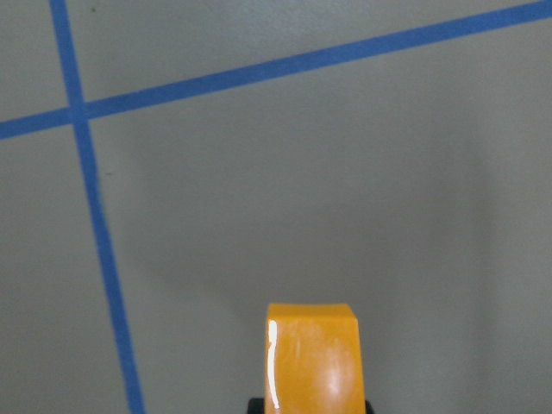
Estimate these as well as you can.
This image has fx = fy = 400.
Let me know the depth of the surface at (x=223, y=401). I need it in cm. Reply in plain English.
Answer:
The camera is separated from the surface at (x=223, y=401) by 22 centimeters.
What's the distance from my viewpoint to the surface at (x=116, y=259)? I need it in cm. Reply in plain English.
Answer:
In camera coordinates, the surface at (x=116, y=259) has a depth of 23 centimeters.
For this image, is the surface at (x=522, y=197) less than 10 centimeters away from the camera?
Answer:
No.
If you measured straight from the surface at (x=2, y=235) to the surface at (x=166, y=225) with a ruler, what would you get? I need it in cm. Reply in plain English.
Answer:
The segment joining the surface at (x=2, y=235) and the surface at (x=166, y=225) has a length of 10 centimeters.
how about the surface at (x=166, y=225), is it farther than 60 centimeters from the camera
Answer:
No.
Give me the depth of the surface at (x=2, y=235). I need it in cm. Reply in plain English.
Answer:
The z-distance from the camera to the surface at (x=2, y=235) is 23 centimeters.
